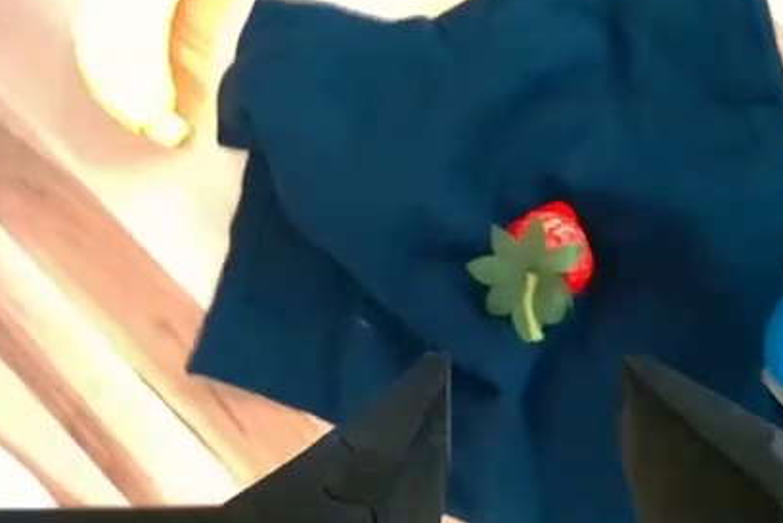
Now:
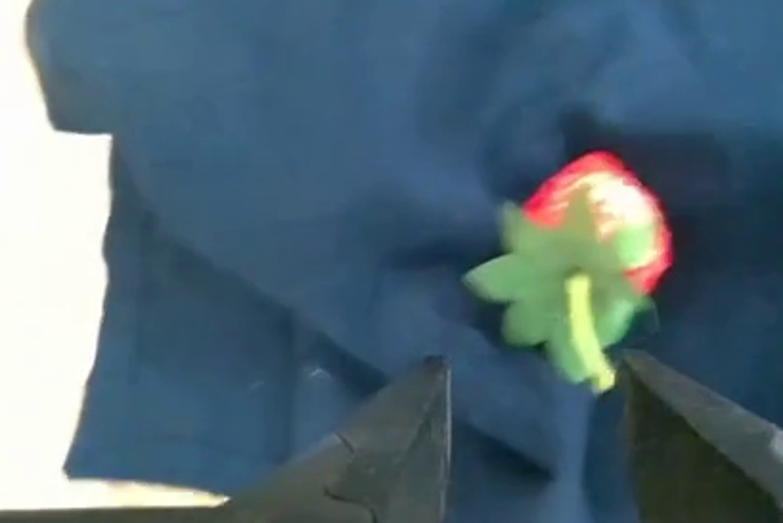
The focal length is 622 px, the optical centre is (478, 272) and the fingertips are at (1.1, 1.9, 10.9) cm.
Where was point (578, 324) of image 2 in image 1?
[528, 304]
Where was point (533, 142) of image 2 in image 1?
[517, 190]
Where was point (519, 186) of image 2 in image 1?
[504, 216]
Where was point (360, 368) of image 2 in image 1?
[391, 320]
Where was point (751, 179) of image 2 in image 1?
[653, 225]
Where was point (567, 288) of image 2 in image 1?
[525, 281]
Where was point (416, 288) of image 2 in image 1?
[433, 270]
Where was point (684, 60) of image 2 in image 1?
[623, 150]
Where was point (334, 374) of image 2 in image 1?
[371, 324]
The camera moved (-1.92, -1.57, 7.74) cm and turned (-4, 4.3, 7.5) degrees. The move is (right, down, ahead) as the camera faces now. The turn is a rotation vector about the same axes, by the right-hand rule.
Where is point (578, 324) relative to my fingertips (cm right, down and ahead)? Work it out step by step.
Match in image 1: (528, 304)
Lens distortion: small
Corrected for the turn = (528, 304) rotated by (4, -4.3, -7.5) degrees = (482, 257)
Shift in x = 482 − 578 = -96 px
Pixels from centre = 482 − 478 = 4 px
Depth = (focal length × move right − pixels from centre × move ahead) / shift = (622 × (-1.92) − 4 × 7.74) / (-96) = (-1194.24 − 30.96) / (-96) = -1225.2 / (-96) = 12.8 cm
Right of the camera = (x − centre x) × depth / focal length = (578 − 478) × 12.8 / 622 = 2.1 cm
Down from the camera = (y − centre y) × depth / focal length = (324 − 272) × 12.8 / 622 = 1.1 cm
From the fingertips = (right, down, depth) − fingertips = (2.1, 1.1, 12.8) − (1.1, 1.9, 10.9) = (1.0, -0.8, 1.9) cm
Would the fingertips close on that exact spot? no
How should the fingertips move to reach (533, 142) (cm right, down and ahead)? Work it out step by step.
Match in image 1: (517, 190)
Lens distortion: small
Corrected for the turn = (517, 190) rotated by (4, -4.3, -7.5) degrees = (457, 144)
Shift in x = 457 − 533 = -76 px
Pixels from centre = 457 − 478 = -21 px
Depth = (focal length × move right − pixels from centre × move ahead) / shift = (622 × (-1.92) − (-21) × 7.74) / (-76) = (-1194.24 − (-162.54)) / (-76) = -1031.7 / (-76) = 13.6 cm
Right of the camera = (x − centre x) × depth / focal length = (533 − 478) × 13.6 / 622 = 1.2 cm
Down from the camera = (y − centre y) × depth / focal length = (142 − 272) × 13.6 / 622 = -2.8 cm
From the fingertips = (right, down, depth) − fingertips = (1.2, -2.8, 13.6) − (1.1, 1.9, 10.9) = (0.1, -4.7, 2.7) cm
Would the fingertips close on that exact spot? no
